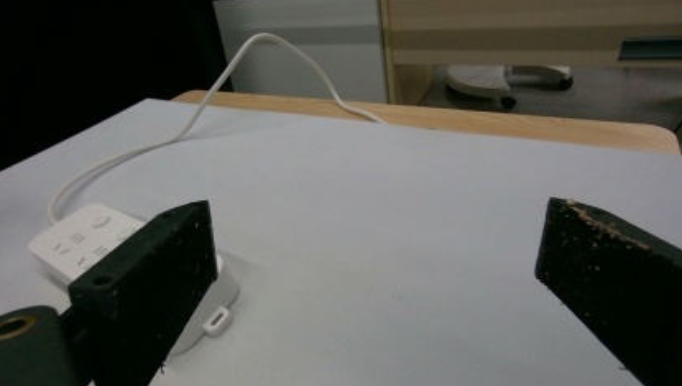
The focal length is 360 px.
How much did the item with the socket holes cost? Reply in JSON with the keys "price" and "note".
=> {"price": null, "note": "The photo doesn't show what it cost."}
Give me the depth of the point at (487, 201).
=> 30.6 cm
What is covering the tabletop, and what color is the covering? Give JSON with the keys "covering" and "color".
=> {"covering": "a large smooth sheet", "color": "white"}
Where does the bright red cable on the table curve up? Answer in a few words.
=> The cable is white, not red; it arches up near the table's back edge.
